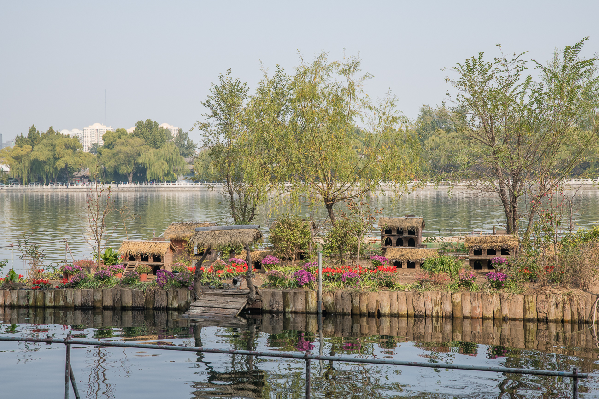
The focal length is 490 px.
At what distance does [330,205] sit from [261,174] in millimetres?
3478

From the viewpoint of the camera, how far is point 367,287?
52.8ft

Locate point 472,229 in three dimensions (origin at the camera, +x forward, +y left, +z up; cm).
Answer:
(3812, -1360, -235)

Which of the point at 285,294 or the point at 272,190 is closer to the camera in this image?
the point at 285,294

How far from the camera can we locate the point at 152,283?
661 inches

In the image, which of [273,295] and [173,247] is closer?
[273,295]

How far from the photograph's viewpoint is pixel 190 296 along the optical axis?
16.4 meters

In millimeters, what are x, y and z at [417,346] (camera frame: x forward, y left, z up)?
(12711, -3097, -3863)

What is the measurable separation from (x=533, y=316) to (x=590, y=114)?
11.8 m

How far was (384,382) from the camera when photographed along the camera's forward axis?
1023cm

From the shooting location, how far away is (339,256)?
65.0 feet

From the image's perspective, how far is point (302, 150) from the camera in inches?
858

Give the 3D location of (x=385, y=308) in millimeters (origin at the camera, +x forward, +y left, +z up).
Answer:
(15195, -2706, -3406)

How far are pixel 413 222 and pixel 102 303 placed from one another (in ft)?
43.4

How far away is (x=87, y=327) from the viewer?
48.4 feet

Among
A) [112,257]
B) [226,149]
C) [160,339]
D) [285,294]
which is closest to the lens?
[160,339]

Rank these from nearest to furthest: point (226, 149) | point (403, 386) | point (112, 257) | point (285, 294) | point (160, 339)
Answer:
1. point (403, 386)
2. point (160, 339)
3. point (285, 294)
4. point (112, 257)
5. point (226, 149)

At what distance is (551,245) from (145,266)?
1510cm

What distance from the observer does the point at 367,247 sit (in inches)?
863

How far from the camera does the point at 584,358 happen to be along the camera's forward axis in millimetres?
11430

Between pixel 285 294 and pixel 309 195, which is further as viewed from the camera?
pixel 309 195

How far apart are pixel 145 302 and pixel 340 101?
12.2 m

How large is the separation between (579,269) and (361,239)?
802 centimetres
